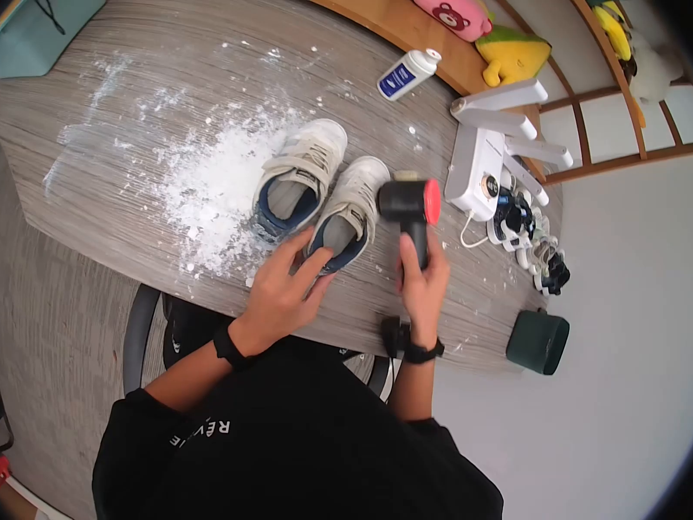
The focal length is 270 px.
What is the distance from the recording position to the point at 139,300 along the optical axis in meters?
0.374

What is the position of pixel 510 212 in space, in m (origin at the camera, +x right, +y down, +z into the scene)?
(0.344, -0.098, 0.473)

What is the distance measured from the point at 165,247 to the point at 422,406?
0.455 m

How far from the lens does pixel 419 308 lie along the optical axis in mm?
332

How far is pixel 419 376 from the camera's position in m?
0.364

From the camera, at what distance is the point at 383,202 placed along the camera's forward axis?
33.3 cm

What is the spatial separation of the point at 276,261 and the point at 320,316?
131 mm

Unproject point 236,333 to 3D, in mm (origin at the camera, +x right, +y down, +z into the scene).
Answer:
(-135, 91, 300)

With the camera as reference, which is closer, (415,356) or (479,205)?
(415,356)

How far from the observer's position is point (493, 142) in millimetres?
428

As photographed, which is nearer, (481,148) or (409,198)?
(409,198)

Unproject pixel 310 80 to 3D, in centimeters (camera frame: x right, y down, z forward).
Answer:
(-5.2, -28.4, 34.8)

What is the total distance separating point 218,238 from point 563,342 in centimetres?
86.8

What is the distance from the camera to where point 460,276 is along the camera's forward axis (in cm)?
50.1

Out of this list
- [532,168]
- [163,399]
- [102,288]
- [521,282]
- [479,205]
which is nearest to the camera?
[163,399]

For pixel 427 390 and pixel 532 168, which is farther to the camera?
pixel 532 168

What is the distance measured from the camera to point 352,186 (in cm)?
32.7

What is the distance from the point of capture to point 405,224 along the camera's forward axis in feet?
1.126

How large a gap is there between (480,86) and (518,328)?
0.620 metres

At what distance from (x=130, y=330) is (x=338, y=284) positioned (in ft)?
1.317

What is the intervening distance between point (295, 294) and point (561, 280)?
845mm

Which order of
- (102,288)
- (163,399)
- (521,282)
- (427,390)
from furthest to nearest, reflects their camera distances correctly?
(102,288), (521,282), (427,390), (163,399)

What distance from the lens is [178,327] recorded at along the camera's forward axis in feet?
1.561
